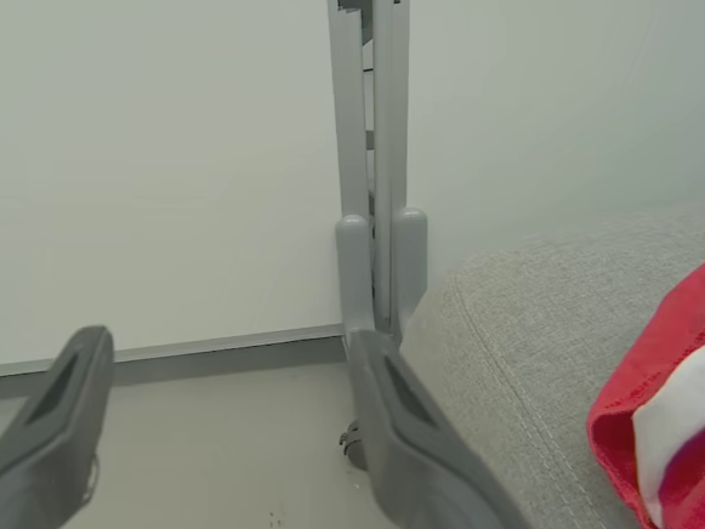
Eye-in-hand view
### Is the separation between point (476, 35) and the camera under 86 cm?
Yes.

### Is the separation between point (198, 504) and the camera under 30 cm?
No.

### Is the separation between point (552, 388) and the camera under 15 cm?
No.

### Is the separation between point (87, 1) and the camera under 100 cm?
Yes.

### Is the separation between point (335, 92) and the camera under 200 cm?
Yes.

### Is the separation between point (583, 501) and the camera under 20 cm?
No.

